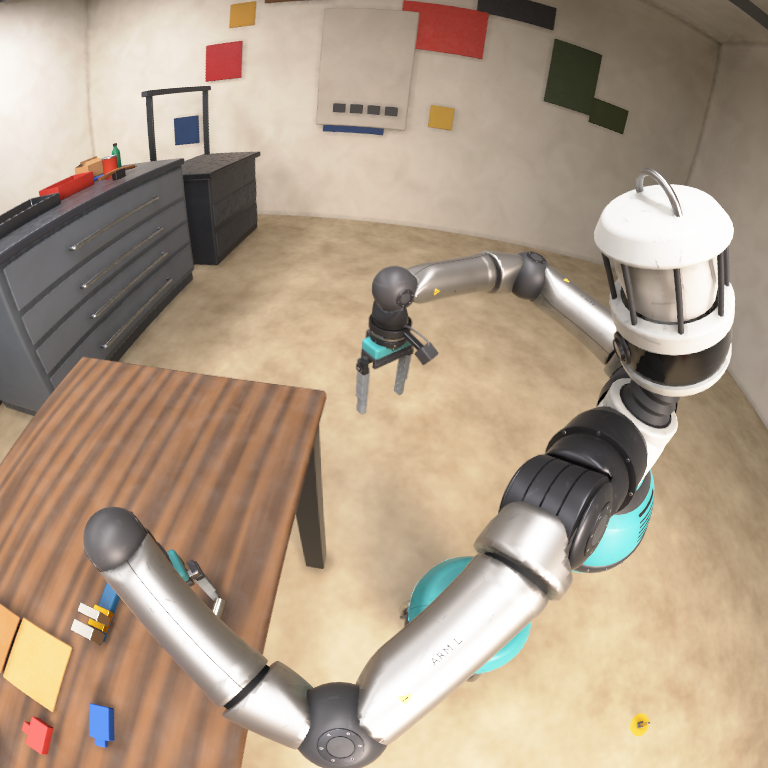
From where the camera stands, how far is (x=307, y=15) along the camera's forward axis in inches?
103.38

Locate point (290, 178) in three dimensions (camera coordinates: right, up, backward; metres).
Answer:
(-1.058, 2.326, -3.897)

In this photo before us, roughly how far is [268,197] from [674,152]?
4864 mm

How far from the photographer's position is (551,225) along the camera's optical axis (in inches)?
156.60

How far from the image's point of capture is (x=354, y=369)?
2.208 metres

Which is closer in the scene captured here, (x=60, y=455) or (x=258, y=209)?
(x=60, y=455)

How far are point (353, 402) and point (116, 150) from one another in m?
2.507

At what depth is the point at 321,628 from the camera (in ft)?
3.802

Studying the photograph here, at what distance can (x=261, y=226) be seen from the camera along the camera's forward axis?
3.870m

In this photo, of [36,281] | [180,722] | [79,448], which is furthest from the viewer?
[36,281]

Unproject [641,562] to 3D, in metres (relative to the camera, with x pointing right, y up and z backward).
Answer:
(1.189, -0.824, -1.390)

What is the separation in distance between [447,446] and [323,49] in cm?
391.8

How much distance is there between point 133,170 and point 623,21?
4.806m

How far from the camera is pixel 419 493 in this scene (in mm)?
1633

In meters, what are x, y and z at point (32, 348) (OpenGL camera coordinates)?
(-1.652, 0.167, -1.295)

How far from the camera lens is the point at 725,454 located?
193.2cm

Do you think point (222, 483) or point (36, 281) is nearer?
point (222, 483)

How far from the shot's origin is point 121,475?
60.0cm

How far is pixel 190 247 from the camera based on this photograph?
2689 millimetres

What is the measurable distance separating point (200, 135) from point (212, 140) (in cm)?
17.7

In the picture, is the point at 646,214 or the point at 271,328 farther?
the point at 271,328

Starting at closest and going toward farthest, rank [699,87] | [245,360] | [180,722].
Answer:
[180,722], [245,360], [699,87]

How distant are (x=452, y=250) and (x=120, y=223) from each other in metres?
3.014
